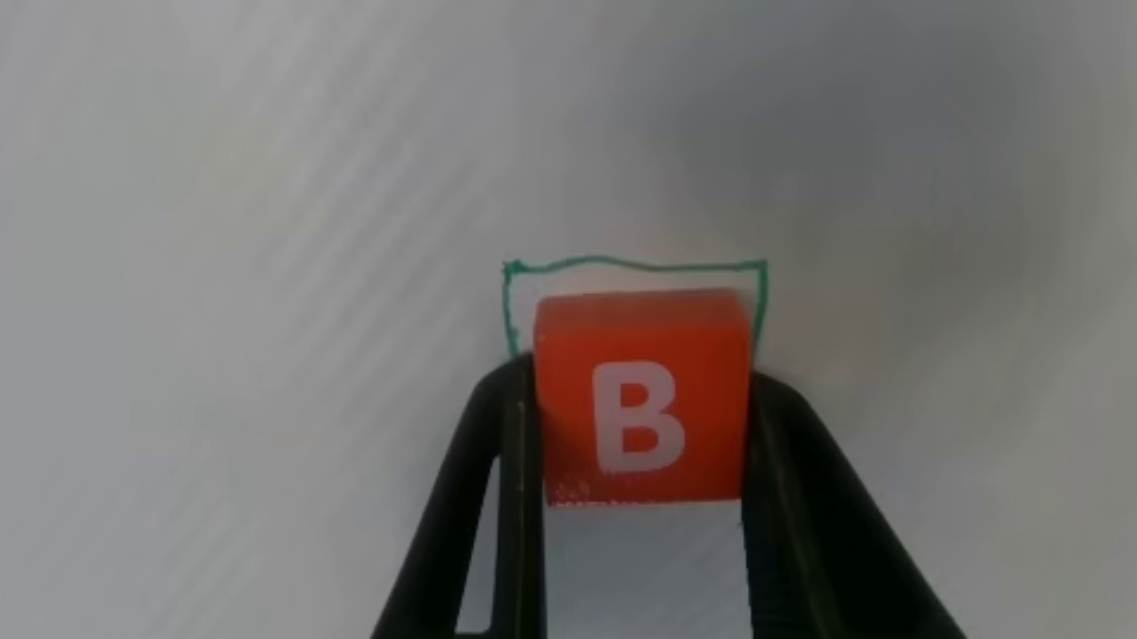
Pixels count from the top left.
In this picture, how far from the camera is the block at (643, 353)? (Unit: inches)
I'd say 4.1 inches.
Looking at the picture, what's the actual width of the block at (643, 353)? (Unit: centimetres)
It measures about 2.9 centimetres.
